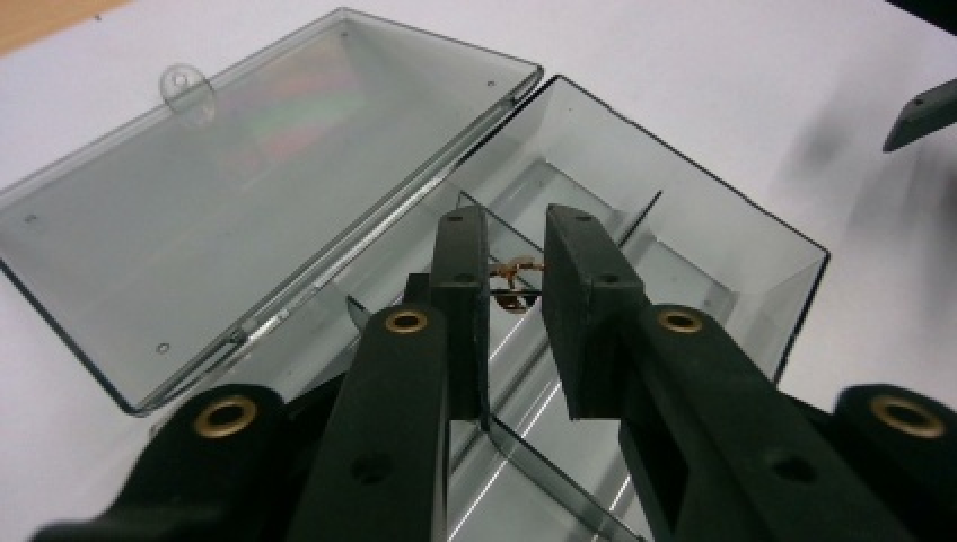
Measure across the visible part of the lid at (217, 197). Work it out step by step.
Real size ~ 21.2 cm
Endpoints: (50, 323), (432, 36)
Size in the image = sqrt((432 - 50)**2 + (323 - 36)**2) = 478 px
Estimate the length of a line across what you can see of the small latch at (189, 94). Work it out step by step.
Real size ~ 2.0 cm
Endpoints: (173, 110), (204, 80)
Size in the image = sqrt((204 - 173)**2 + (110 - 80)**2) = 43 px
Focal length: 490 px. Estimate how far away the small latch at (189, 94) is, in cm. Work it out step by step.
Distance = focal length * real size / size in the image = 490 * 2.0 / 43 = 22.8 cm
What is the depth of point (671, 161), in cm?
18.9
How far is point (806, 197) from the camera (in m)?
0.252
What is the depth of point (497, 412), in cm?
17.4
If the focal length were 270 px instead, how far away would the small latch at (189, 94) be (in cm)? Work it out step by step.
Distance = focal length * real size / size in the image = 270 * 2.0 / 43 = 12.6 cm
